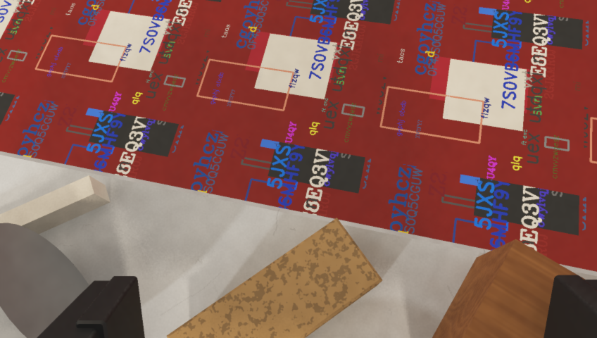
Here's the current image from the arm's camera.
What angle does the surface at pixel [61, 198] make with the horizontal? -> About 0 degrees
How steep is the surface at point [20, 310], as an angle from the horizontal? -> About 90 degrees
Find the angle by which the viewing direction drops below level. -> About 70 degrees
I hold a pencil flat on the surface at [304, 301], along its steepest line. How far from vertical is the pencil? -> About 90 degrees
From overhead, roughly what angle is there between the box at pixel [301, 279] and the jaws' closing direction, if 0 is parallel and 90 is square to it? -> About 34 degrees
